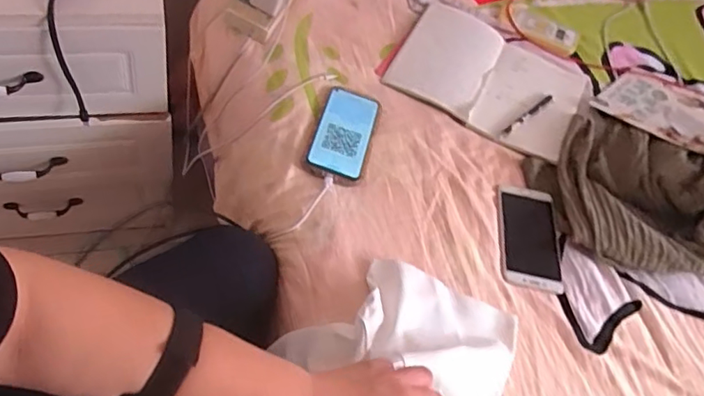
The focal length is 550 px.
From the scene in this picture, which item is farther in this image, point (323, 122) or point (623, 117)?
point (623, 117)

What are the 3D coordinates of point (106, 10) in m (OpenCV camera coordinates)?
(-0.311, -0.238, 0.653)

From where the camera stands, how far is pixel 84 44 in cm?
67.1

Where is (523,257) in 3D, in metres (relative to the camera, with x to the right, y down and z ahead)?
(0.204, 0.073, 0.726)

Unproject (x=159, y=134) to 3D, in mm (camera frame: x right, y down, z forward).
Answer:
(-304, -100, 828)

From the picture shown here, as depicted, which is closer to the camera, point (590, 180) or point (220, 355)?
point (220, 355)

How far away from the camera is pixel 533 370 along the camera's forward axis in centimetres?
63.9

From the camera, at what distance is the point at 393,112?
0.81m

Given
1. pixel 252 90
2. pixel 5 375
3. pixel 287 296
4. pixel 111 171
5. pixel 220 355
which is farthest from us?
pixel 111 171

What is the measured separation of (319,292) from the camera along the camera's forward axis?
61.9 centimetres

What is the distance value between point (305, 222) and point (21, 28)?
1.403 ft

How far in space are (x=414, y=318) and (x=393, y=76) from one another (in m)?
0.39

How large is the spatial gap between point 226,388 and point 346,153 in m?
0.41

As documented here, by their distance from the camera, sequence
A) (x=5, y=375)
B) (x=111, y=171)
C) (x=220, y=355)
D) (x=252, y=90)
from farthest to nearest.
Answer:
1. (x=111, y=171)
2. (x=252, y=90)
3. (x=220, y=355)
4. (x=5, y=375)

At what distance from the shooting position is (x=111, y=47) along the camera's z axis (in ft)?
2.25

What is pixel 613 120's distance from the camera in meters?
0.89

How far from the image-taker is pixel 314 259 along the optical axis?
25.35 inches

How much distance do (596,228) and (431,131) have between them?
0.24m

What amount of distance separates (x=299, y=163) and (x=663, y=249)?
0.45 m

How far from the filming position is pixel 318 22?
0.85 meters

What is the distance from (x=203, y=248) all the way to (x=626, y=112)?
0.66m

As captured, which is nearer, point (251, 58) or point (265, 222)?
point (265, 222)

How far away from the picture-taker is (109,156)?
0.84 metres
